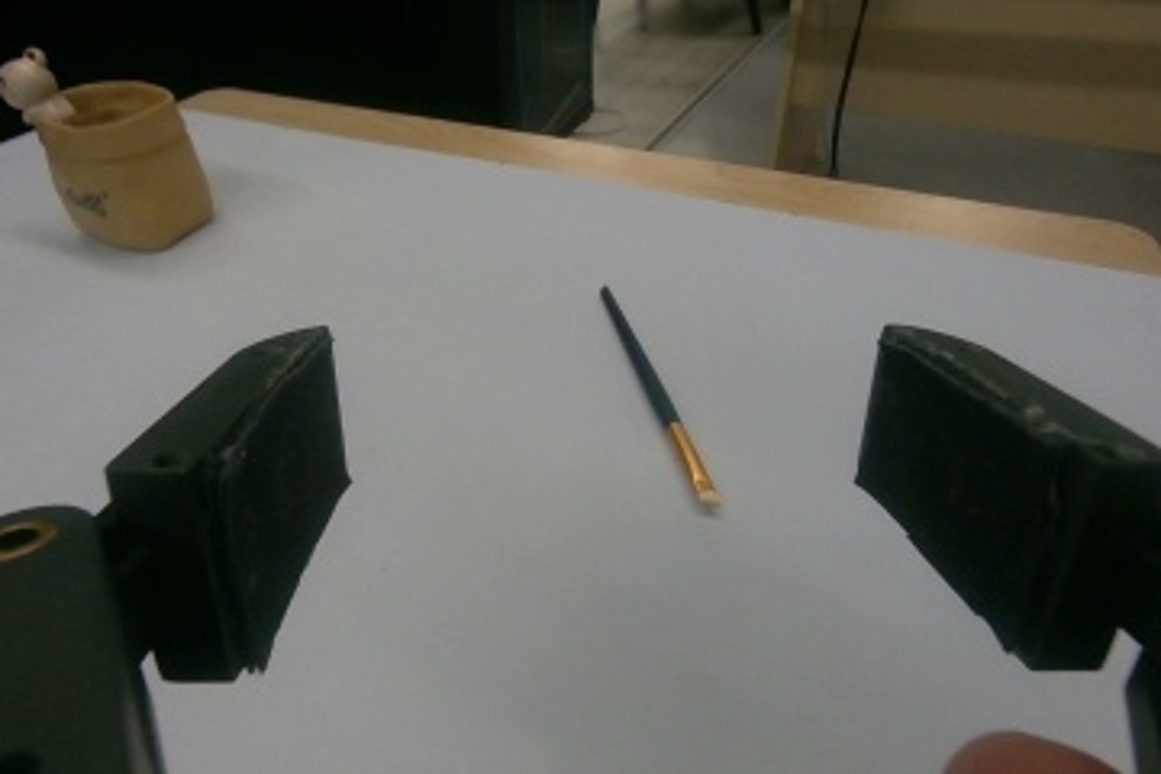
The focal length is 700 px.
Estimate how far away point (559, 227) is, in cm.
42.0
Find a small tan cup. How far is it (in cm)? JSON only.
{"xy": [130, 178], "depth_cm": 38.9}
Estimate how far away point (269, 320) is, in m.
0.360
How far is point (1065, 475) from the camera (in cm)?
7.2
